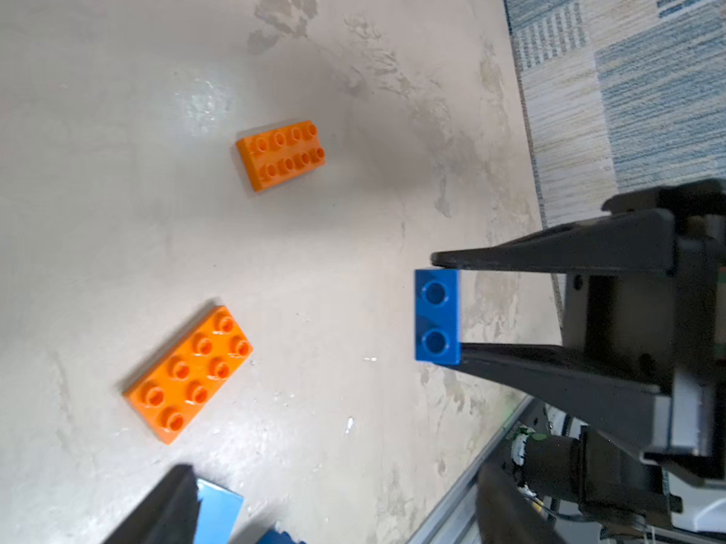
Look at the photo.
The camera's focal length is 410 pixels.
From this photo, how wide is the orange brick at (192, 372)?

Around 3.0 centimetres

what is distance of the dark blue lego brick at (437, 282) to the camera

Around 15.4 centimetres

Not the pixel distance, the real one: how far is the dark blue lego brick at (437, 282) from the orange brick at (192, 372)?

Around 13.1 centimetres

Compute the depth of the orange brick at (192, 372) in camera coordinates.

Around 20.6 centimetres

